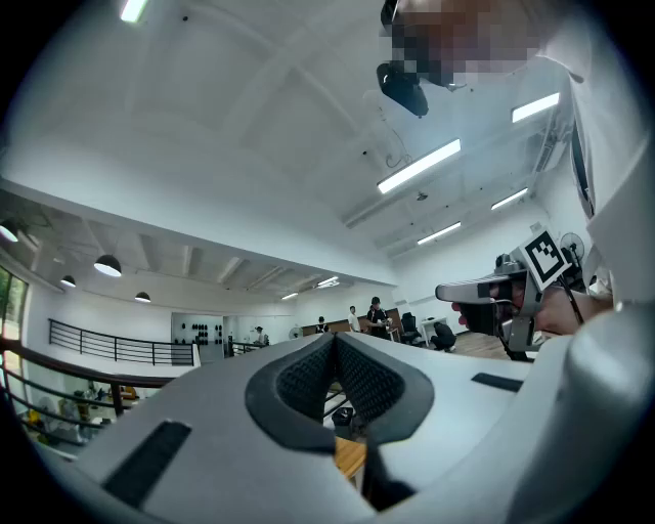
Which of pixel column 352, row 220 or pixel column 206, row 192 is the shorter distance from the camera? Return JSON. -> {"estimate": "pixel column 206, row 192"}
Straight-line distance, pixel column 242, row 145 to pixel column 206, row 192, in m? Return JSON. -> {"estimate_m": 1.08}
farther from camera: pixel column 272, row 246 than pixel column 463, row 271? Return JSON. -> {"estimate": false}
Depth to pixel column 254, row 215, please. In m, please. Return JSON. -> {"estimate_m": 1.78}
For this image, determine the depth of pixel column 219, row 183. In m, please. Return JSON. -> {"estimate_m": 1.51}
Estimate the distance from the camera to pixel column 242, row 145. In m, please. Return JSON. -> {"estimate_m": 1.82}
What's the distance between pixel column 272, row 246 and pixel column 352, row 220, in m? Return JSON. -> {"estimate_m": 2.24}
